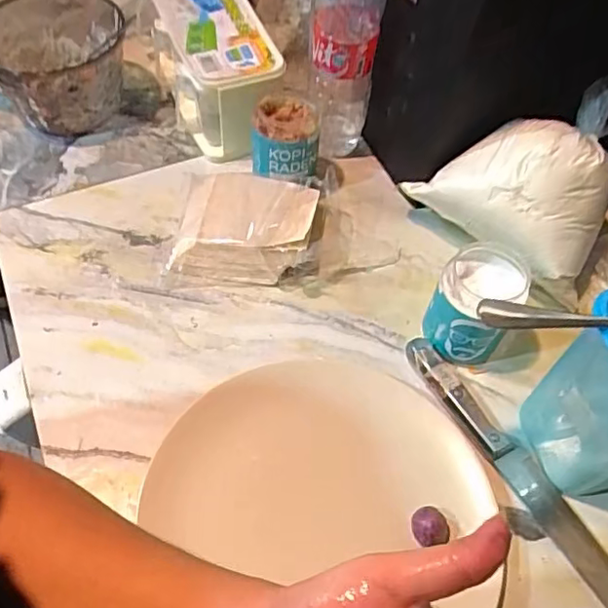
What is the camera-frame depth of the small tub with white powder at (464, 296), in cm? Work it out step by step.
Edge pixels: (507, 253), (441, 357)
Real size across the view ≈ 10.1 cm
Size in pixels = √((507 - 441)² + (357 - 253)²) = 123 px
Focal length ≈ 580 px
Distance = focal length · real size / size in pixels = 580 · 10.1 / 123 = 47.6 cm
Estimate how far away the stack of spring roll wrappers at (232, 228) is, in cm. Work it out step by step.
Edge pixels: (177, 230), (312, 230)
Real size across the view ≈ 12.4 cm
Size in pixels = 312 - 177 = 135 px
Distance = focal length · real size / size in pixels = 580 · 12.4 / 135 = 53.3 cm
